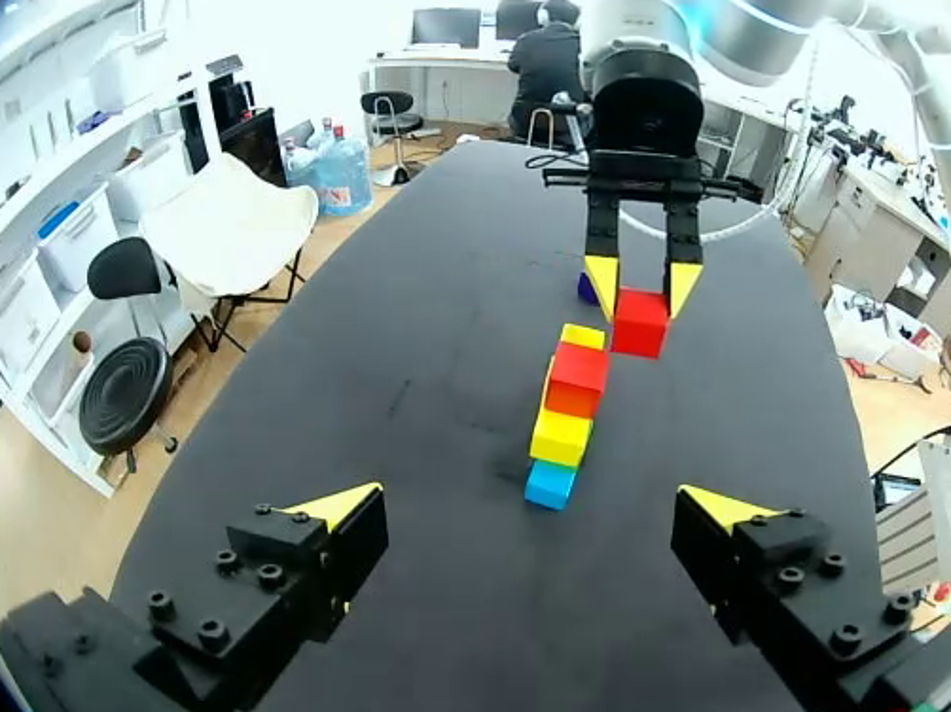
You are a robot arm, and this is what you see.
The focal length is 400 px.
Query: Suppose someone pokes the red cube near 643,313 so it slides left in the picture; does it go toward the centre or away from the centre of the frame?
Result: toward the centre
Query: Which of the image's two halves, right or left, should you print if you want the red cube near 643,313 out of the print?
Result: left
